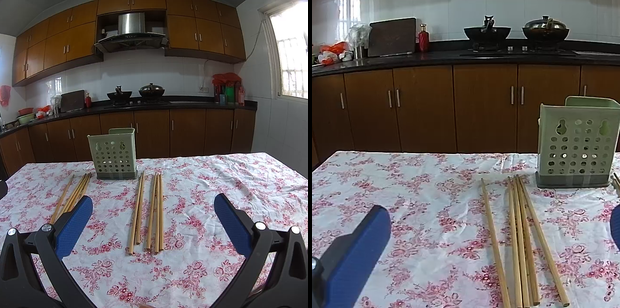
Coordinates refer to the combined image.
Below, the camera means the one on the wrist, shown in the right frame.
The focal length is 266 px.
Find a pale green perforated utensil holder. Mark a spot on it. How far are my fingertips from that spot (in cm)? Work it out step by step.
Where the fingertips would meet: pixel (500, 203), depth ≈ 13.1 cm
Pale green perforated utensil holder: pixel (579, 149), depth ≈ 41.1 cm
Ahead = object depth - fingertip depth = 41.1 - 13.1 = 28.0 cm
Right of the fingertips ≈ 12.4 cm
Down from the fingertips ≈ -1.1 cm
Distance = √(ahead² + right² + down²) = √(28.0² + 12.4² + (-1.1)²) = 30.6 cm
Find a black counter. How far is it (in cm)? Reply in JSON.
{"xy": [503, 55], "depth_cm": 151.5}
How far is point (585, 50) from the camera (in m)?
1.993
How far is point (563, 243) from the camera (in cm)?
30.9
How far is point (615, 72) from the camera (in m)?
1.502
